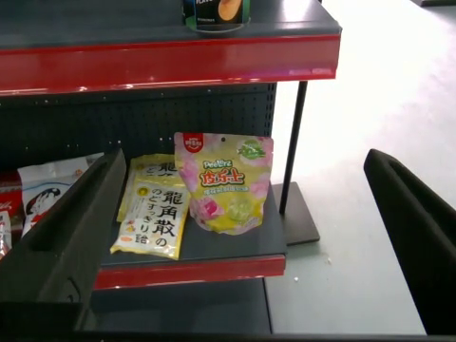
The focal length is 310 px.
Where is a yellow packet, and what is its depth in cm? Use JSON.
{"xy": [223, 161], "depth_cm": 54.5}
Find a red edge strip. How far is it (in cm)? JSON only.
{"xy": [94, 67], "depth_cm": 27.8}
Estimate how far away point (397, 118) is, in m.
1.651
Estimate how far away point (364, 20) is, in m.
2.329
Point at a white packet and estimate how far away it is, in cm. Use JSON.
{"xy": [47, 179], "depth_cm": 67.7}
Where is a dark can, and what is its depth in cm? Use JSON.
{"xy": [211, 15], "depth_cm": 27.4}
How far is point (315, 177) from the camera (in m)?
1.412
